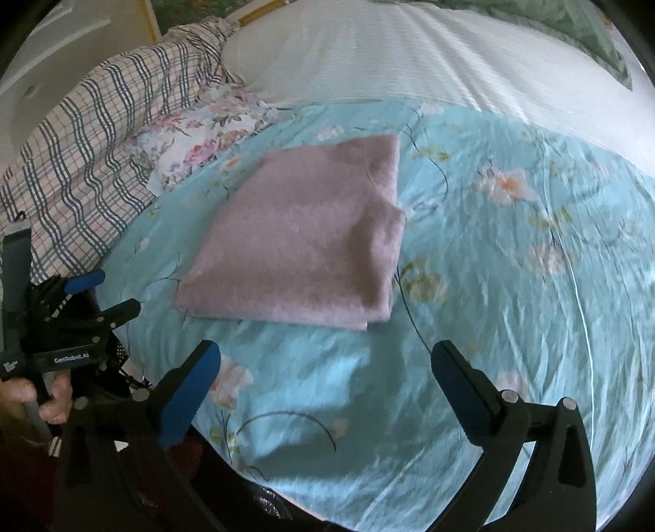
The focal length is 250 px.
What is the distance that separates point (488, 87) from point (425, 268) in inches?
19.14

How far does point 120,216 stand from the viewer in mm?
449

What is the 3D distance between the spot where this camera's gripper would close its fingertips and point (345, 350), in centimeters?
7.3

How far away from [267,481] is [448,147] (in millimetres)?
506

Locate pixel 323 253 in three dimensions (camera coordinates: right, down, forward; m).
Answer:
(-0.002, -0.016, 0.228)

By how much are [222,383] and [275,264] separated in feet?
0.40

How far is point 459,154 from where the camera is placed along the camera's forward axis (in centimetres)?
34.2

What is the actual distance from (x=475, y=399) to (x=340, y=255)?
0.17 m

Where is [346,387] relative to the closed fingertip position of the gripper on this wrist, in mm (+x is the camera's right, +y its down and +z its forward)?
(14, 53, 47)

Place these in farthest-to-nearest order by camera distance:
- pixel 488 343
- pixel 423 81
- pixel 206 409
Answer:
pixel 423 81, pixel 206 409, pixel 488 343

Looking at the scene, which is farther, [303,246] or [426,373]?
[303,246]

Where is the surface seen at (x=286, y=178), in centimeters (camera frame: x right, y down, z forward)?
(-5.3, -12.1, 31.3)

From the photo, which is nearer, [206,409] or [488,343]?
[488,343]

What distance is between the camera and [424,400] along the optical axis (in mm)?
145

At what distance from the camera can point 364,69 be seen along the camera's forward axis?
45.5 cm

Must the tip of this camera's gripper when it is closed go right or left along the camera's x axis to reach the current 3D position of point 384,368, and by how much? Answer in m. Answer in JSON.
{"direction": "right", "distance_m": 0.043}

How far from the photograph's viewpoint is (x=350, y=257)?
0.22 meters

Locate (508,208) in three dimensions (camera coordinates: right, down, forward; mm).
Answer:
(225, -76, 244)

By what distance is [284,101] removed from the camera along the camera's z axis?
0.63 meters

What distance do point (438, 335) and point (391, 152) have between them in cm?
23.5

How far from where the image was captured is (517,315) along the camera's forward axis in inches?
6.01

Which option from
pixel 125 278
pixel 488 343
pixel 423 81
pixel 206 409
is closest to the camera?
pixel 488 343

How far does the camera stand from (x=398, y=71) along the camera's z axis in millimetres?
425

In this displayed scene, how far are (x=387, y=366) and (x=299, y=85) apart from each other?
715mm

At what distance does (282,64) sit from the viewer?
52.1cm

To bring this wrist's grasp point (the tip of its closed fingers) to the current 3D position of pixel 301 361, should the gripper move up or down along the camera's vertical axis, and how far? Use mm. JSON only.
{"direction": "down", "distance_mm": 38}

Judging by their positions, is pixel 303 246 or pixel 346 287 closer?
pixel 346 287
